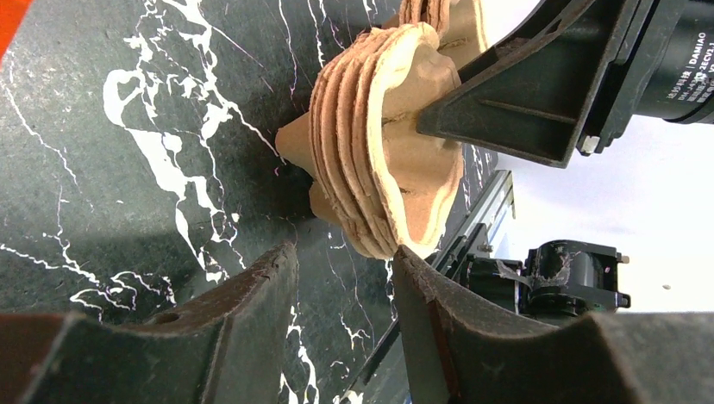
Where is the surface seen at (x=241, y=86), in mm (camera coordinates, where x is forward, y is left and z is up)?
(177, 55, 55)

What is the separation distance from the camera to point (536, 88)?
0.616ft

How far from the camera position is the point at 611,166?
1.910 feet

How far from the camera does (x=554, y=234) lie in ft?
2.202

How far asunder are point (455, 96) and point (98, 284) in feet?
0.590

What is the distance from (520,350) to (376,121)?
4.49 inches

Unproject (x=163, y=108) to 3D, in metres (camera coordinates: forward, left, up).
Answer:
(0.144, 0.076, 0.037)

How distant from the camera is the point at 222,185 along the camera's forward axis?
0.167m

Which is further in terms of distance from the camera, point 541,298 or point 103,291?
point 541,298

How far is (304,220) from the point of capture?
0.213 m

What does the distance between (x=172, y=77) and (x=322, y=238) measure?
12.0 cm

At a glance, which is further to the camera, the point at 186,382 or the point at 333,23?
the point at 333,23

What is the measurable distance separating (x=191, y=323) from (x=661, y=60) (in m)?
0.223

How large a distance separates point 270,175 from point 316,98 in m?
0.053

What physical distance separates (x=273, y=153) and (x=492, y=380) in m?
0.162

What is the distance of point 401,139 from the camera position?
221mm

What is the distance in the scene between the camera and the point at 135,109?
0.443ft

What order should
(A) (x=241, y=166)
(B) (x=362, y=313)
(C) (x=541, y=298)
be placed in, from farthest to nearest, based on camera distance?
(C) (x=541, y=298) > (B) (x=362, y=313) > (A) (x=241, y=166)

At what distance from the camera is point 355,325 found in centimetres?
25.6

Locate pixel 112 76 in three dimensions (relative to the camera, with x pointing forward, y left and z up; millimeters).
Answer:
(129, 86, 44)

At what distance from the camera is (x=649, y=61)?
0.556ft

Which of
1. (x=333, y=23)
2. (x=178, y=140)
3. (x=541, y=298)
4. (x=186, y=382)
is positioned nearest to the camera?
(x=186, y=382)

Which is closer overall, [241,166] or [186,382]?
[186,382]
